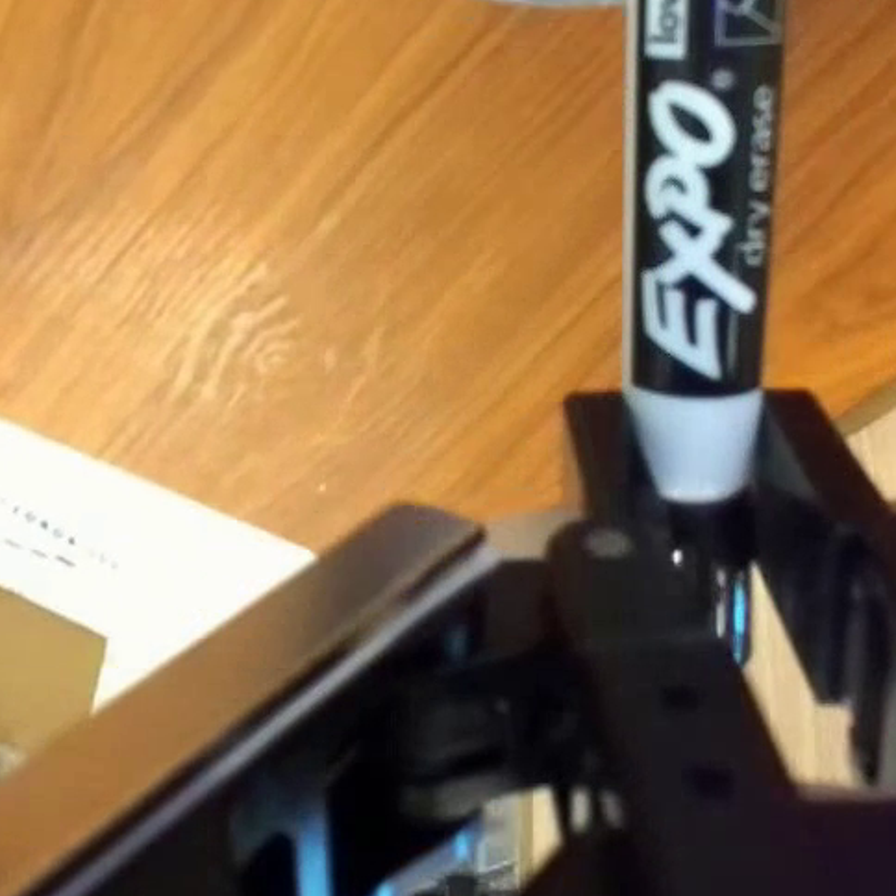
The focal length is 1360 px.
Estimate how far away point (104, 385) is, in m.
0.391
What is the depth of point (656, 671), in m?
0.099
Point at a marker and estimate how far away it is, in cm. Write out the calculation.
Pixel: (708, 117)
Endpoints: (629, 76), (781, 84)
Size in pixels = √((781 − 629)² + (84 − 76)²) = 152 px
True size ≈ 1.6 cm
Depth = focal length × true size ÷ size in pixels = 1360 × 1.6 ÷ 152 = 14.3 cm
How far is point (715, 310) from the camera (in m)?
0.149
